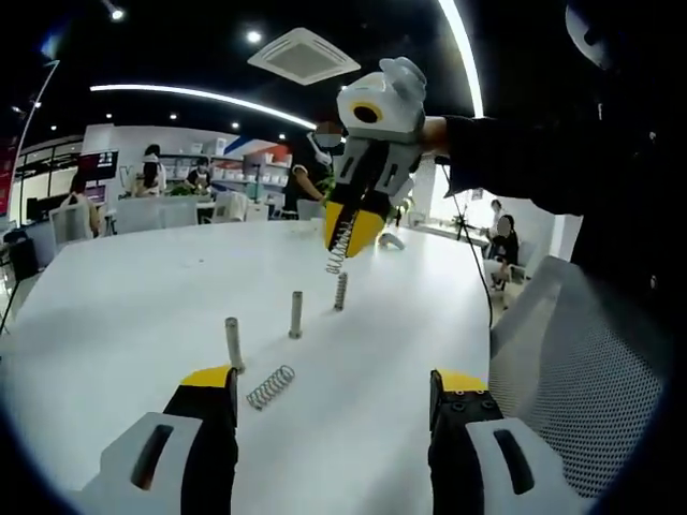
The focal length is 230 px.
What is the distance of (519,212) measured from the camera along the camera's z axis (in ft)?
10.841

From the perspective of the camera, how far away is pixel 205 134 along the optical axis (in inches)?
131.63

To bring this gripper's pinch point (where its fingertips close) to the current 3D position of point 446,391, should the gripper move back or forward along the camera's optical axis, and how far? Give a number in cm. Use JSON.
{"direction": "back", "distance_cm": 3.5}

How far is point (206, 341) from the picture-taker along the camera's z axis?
0.216 m

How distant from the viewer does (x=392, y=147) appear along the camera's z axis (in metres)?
0.203

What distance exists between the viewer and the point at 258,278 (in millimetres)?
424

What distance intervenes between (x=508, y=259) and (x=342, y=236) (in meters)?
3.838

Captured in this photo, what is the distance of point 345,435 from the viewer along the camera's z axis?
0.139 meters

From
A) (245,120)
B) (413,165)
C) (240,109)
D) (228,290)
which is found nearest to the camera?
(413,165)

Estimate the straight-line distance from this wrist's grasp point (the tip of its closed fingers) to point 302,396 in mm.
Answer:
89

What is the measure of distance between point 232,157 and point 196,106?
1.389m

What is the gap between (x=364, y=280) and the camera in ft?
1.634

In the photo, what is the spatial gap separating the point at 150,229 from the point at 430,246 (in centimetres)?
149.4

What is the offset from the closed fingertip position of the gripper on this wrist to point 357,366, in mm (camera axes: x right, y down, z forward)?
(14, 48, 109)

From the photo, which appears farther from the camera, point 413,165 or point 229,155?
point 229,155

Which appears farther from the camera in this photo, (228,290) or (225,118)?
(225,118)

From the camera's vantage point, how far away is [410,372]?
220 millimetres

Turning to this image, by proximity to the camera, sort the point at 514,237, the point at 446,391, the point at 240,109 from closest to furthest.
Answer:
the point at 446,391, the point at 514,237, the point at 240,109

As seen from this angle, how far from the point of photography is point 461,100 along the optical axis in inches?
93.44

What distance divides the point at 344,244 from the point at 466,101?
3.774 m

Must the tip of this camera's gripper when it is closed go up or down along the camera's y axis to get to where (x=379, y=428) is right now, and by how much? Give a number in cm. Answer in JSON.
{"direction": "down", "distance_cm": 7.2}

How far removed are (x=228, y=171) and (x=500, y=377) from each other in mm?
4768

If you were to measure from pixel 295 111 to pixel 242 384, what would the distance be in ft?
15.350

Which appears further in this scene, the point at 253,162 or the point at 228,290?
the point at 253,162

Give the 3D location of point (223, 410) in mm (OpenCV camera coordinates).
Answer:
(-46, 57, 67)

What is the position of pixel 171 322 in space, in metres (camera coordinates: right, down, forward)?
(-0.220, 0.073, 0.228)

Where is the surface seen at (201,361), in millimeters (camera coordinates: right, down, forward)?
(-142, 96, 185)
